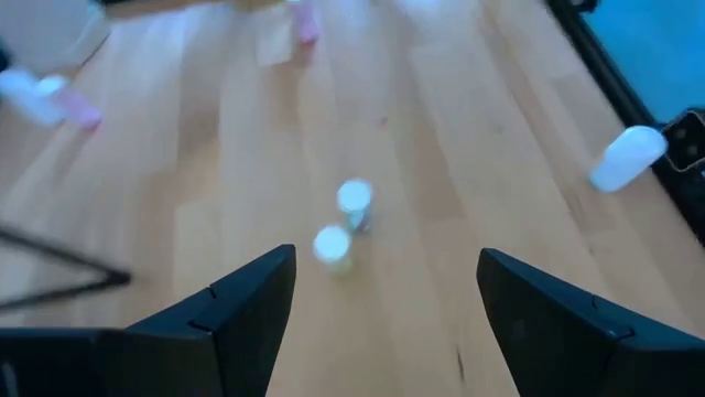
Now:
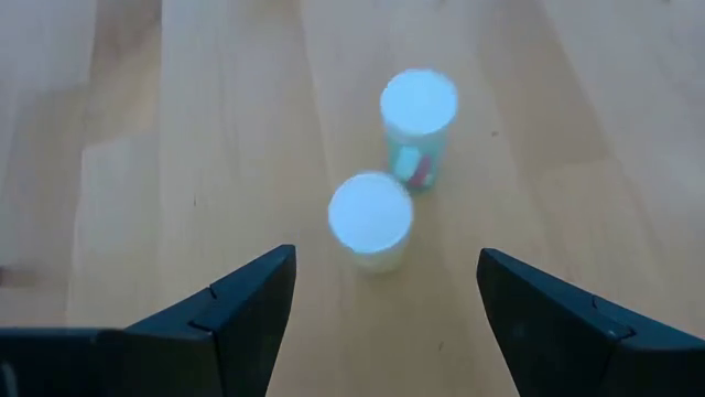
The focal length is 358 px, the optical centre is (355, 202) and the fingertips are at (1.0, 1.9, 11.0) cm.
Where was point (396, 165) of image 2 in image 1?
[350, 221]
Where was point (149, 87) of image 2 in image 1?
[214, 169]
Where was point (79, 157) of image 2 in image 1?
[173, 212]
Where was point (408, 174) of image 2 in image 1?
[356, 225]
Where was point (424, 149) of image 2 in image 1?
[363, 213]
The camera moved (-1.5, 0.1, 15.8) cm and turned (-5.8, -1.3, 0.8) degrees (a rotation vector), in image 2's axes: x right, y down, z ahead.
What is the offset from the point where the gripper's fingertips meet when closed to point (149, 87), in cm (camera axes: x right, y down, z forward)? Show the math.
Match in image 1: (214, 169)
Lens distortion: small
Without the rotation = (214, 169) rotated by (5.8, 1.3, -0.8) degrees = (221, 134)
Shift in x = 221 - 149 = 72 px
Pixels from centre = 221 - 355 = -134 px
Depth = (focal length · move right - pixels from centre · move ahead) / shift = (358 · (-1.5) - (-134) · 15.8) / 72 = (-537 - (-2117.2)) / 72 = 1580.2 / 72 = 21.9 cm
Right of the camera ≈ -12.8 cm
Down from the camera ≈ -7.1 cm
From the fingertips = (right, down, depth) - fingertips = (-12.8, -7.1, 21.9) - (1.0, 1.9, 11.0) = (-13.8, -9.0, 10.9) cm
Between the fingers? no
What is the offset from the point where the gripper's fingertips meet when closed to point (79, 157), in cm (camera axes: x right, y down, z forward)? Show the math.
Match in image 1: (173, 212)
Lens distortion: small
Without the rotation = (173, 212) rotated by (5.8, 1.3, -0.8) degrees = (183, 178)
Shift in x = 183 - 79 = 104 px
Pixels from centre = 183 - 355 = -172 px
Depth = (focal length · move right - pixels from centre · move ahead) / shift = (358 · (-1.5) - (-172) · 15.8) / 104 = (-537 - (-2717.6)) / 104 = 2180.6 / 104 = 21.0 cm
Right of the camera ≈ -16.4 cm
Down from the camera ≈ -2.7 cm
From the fingertips = (right, down, depth) - fingertips = (-16.4, -2.7, 21.0) - (1.0, 1.9, 11.0) = (-17.4, -4.6, 10.0) cm
Between the fingers? no
